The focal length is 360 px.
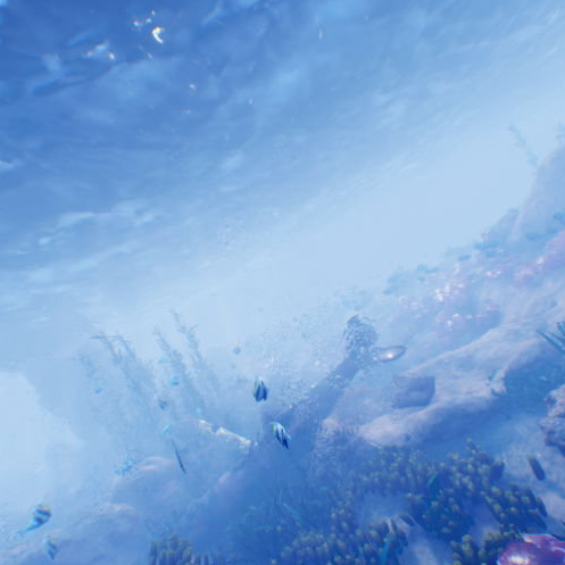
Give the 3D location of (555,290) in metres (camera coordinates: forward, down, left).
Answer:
(14.05, 0.37, -10.47)

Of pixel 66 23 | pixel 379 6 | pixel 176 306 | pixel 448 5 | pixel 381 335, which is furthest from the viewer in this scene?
pixel 176 306

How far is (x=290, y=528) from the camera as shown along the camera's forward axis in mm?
8499

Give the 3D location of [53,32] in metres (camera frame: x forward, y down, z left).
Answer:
(8.18, -5.22, 4.83)

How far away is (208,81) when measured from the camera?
39.7 feet

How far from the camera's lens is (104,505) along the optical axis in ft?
40.5

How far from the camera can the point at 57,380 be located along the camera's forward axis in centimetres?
2808

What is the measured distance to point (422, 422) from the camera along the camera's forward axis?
984 centimetres

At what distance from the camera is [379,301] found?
30.7m

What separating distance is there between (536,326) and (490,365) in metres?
2.30

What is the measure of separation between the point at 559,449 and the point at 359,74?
51.3 ft

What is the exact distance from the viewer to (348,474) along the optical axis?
968 cm

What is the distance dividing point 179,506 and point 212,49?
15.6m

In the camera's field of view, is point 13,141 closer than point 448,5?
Yes

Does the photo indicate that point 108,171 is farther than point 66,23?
Yes

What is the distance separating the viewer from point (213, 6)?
9.58 m

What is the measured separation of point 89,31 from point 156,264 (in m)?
22.5

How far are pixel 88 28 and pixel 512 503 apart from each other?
1282 cm

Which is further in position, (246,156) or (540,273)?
(246,156)

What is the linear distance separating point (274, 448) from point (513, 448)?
6.95m

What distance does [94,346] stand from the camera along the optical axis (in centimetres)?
2830

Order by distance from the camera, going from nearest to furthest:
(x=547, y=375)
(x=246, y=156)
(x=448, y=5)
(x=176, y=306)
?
1. (x=547, y=375)
2. (x=448, y=5)
3. (x=246, y=156)
4. (x=176, y=306)

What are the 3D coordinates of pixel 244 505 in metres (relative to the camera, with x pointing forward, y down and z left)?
(9.97, 6.48, 1.09)
